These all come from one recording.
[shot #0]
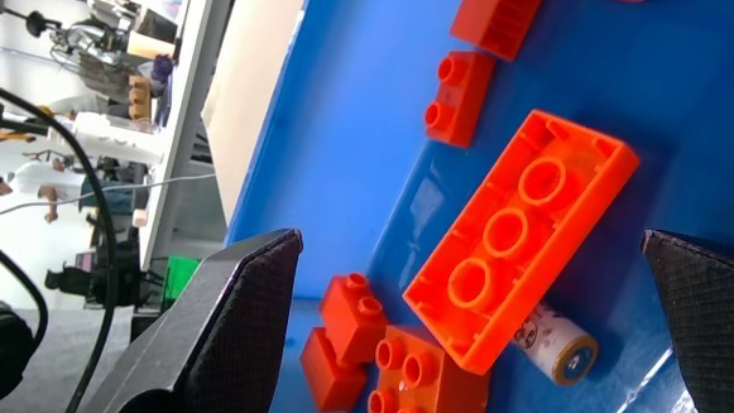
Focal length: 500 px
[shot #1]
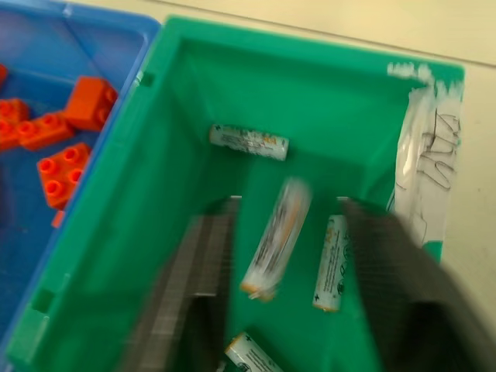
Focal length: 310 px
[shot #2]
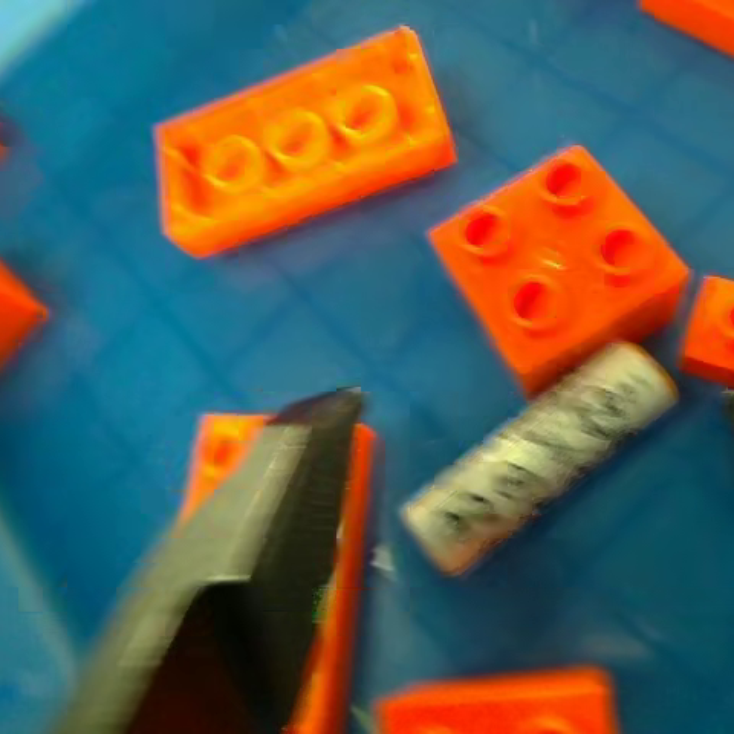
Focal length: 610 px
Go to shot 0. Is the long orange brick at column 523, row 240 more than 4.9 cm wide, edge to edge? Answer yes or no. no
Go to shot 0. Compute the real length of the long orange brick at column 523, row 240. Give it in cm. I'd guess 6.3 cm.
